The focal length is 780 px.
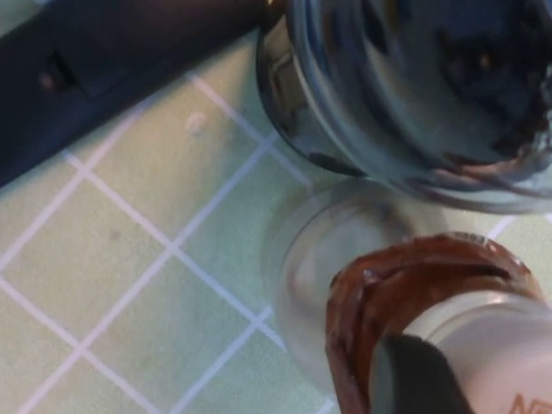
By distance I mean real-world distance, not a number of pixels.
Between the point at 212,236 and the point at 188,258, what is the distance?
0.011 meters

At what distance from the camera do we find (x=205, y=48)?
0.251 metres

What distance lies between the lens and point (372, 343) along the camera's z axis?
5.75 inches

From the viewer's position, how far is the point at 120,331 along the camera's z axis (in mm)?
269

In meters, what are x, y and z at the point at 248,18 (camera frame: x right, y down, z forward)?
(-0.009, -0.060, 0.253)

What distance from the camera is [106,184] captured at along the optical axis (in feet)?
0.866

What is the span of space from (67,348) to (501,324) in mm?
188

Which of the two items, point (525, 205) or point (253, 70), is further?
point (253, 70)

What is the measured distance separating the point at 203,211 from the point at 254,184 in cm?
2.0

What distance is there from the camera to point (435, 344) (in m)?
0.118

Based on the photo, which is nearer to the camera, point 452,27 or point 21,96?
point 452,27

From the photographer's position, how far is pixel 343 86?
0.131 m

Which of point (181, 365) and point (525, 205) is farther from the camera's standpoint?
point (181, 365)

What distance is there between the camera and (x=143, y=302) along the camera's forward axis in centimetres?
26.9

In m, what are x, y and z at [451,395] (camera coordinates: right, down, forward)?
(0.020, 0.022, 0.092)

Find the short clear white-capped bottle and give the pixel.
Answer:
(481, 367)

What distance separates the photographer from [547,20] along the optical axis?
9.2cm
